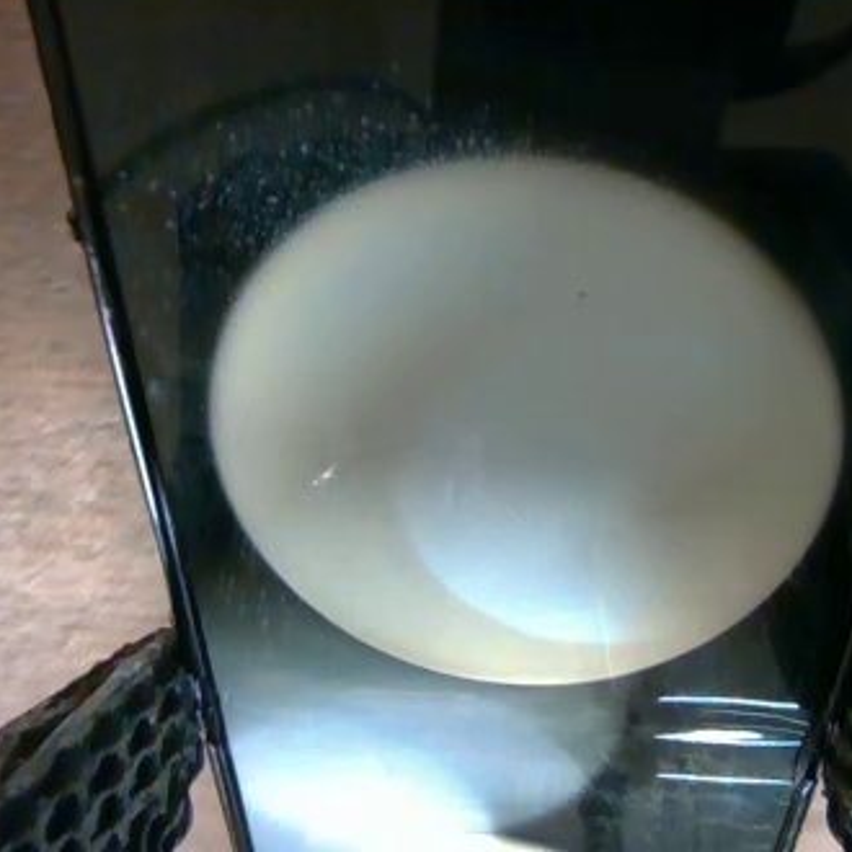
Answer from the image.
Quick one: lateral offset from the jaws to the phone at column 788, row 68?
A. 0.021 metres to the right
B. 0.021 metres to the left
A.
